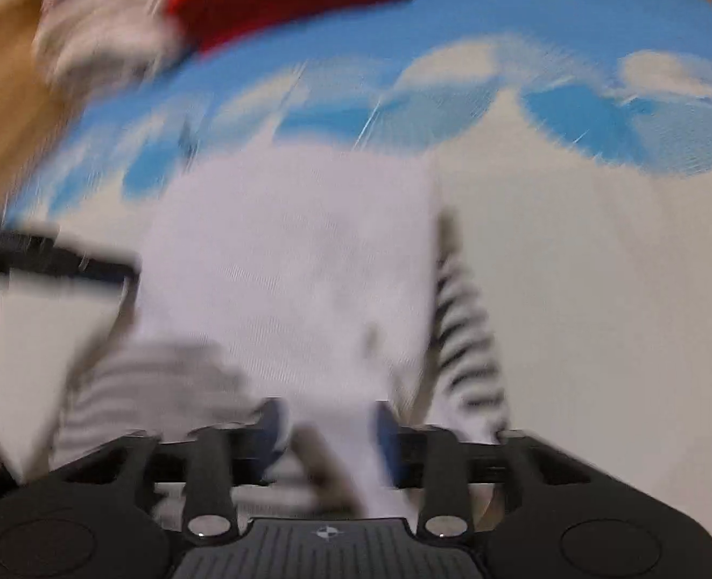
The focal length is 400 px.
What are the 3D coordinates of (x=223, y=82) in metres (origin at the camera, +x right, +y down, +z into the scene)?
(-0.252, -0.412, 0.683)

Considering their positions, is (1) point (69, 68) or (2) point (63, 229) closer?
(2) point (63, 229)

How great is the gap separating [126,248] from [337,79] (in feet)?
1.23

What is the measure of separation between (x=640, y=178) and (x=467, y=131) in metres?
0.18

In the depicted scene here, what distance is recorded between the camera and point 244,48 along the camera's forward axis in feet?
2.60

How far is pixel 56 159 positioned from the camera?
827 mm

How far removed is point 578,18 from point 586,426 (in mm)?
701

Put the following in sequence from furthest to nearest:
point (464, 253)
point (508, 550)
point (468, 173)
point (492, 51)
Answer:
1. point (492, 51)
2. point (468, 173)
3. point (464, 253)
4. point (508, 550)

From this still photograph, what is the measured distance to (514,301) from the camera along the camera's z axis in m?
0.26

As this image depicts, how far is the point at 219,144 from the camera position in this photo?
512mm

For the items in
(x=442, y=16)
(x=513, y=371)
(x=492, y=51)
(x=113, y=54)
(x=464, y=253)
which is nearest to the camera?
(x=513, y=371)

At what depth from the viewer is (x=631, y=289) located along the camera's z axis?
235 mm

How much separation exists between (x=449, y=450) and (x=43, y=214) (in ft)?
2.89

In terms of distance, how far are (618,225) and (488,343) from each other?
154mm

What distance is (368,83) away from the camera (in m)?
0.50

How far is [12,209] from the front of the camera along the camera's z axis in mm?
763

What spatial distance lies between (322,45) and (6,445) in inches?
31.70

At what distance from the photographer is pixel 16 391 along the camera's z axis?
35.6 centimetres

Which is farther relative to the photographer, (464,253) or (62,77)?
(62,77)

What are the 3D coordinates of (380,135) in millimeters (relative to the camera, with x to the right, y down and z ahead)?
(28, -166, 411)

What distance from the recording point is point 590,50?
437 mm

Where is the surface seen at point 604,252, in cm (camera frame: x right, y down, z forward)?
(18.6, -3.1, 25.7)

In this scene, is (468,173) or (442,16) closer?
(468,173)
